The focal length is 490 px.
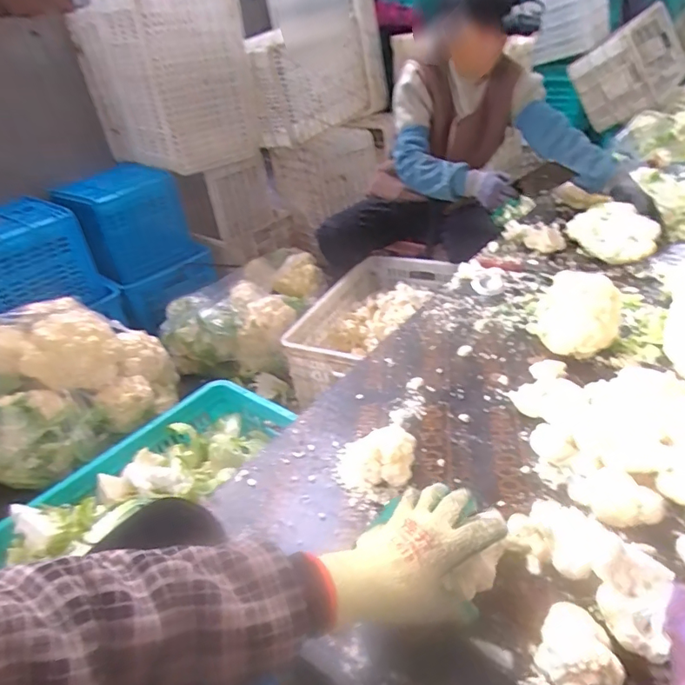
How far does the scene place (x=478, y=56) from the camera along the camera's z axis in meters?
1.229

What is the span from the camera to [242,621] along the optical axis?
346mm

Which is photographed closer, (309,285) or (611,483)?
(611,483)

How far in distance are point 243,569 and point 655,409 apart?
1.941 feet

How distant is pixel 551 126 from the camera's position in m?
1.231

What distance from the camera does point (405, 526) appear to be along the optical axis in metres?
0.476

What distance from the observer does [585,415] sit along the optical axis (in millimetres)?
676

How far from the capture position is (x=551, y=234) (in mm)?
1178

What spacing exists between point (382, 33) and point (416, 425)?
6.385ft

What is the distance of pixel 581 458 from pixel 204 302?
1.301 meters

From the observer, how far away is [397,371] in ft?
2.825

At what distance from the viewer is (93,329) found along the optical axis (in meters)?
1.192

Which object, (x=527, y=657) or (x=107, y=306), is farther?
(x=107, y=306)

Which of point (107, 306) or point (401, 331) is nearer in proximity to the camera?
point (401, 331)

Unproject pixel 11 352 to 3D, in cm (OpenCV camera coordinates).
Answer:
(-78.8, 2.4, 116.8)

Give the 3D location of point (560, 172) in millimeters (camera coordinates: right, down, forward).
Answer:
(471, -368, 1061)

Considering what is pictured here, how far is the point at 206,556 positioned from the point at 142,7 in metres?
1.927

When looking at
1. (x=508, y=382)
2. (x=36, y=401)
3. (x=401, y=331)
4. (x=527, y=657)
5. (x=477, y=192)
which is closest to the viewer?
(x=527, y=657)

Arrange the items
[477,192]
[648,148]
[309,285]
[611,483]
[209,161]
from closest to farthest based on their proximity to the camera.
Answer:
[611,483] → [477,192] → [309,285] → [209,161] → [648,148]

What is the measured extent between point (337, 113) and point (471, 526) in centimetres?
183.8

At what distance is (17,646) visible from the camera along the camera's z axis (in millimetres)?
261

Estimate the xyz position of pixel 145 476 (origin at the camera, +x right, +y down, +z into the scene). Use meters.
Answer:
(-0.347, 0.237, 0.864)

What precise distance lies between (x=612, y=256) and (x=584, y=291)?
0.417 metres
